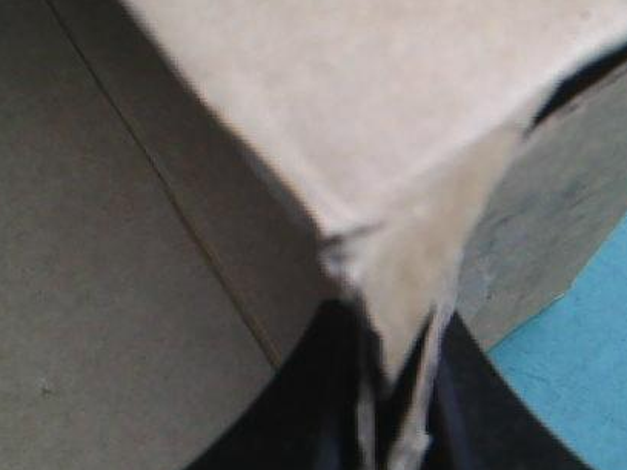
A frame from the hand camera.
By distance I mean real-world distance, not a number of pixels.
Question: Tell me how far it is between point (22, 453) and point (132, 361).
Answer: about 4.1 cm

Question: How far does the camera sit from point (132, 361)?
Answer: about 26.1 cm

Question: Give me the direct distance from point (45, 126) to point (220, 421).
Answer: about 12.5 cm

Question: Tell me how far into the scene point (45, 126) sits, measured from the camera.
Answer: about 28.7 cm

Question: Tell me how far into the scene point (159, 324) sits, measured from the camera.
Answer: about 26.4 cm

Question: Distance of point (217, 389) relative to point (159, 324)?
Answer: about 3.0 cm

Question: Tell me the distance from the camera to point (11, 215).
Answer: about 28.1 cm

